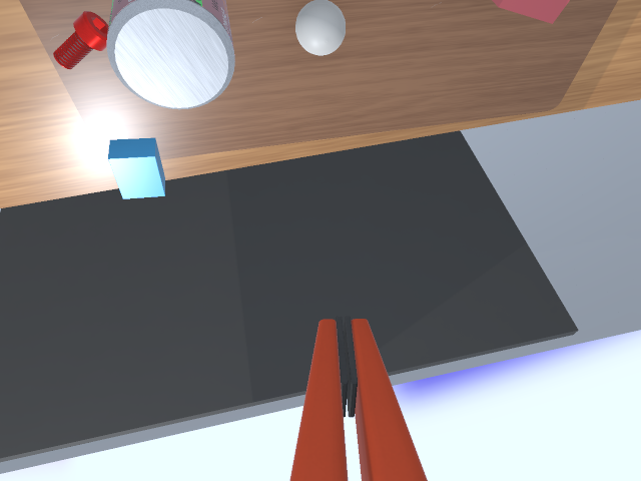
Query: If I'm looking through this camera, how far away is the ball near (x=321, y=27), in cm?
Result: 32.2
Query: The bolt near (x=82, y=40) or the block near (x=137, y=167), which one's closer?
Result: bolt
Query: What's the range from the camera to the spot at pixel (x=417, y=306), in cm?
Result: 75.8
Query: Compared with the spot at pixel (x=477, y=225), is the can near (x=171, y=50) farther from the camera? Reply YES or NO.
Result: NO.
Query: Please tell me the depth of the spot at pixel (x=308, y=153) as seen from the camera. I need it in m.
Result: 0.474
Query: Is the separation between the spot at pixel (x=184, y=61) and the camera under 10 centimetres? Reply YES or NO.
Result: NO.
